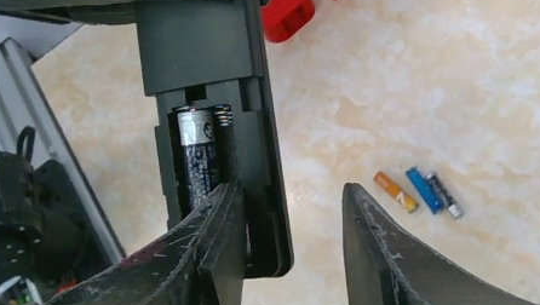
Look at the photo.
[request] How far is the spot at pixel (x=82, y=242) located from the spot at pixel (x=453, y=118) (cm)? No need to be exact. Say it as you would aloud.
[reply] Thirty-six centimetres.
[request] Which has more distance from the camera: the spot at pixel (x=82, y=242) or the spot at pixel (x=530, y=206)?
[reply] The spot at pixel (x=82, y=242).
[request] depth from camera for the spot at pixel (x=493, y=125)
(Unit: cm) No need to be exact. Say it as you would aloud.
[reply] Forty-three centimetres.
[request] The spot at pixel (x=294, y=28) is how far from the camera (cm)? No need to be exact. Say it as you would aloud.
[reply] Fifty-three centimetres.
